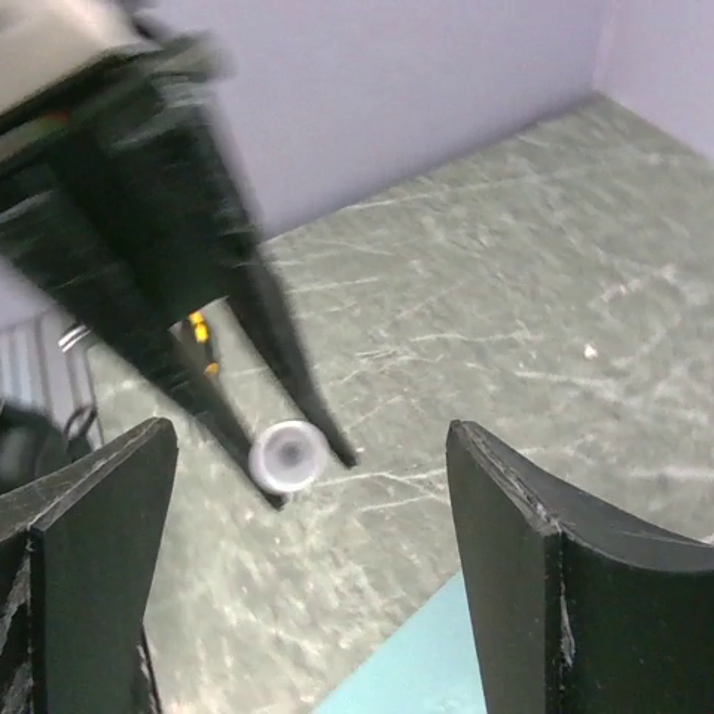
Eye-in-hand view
Please work out how wide the small white cap at column 287, row 457 is. (Unit: centimetres) 2.2cm
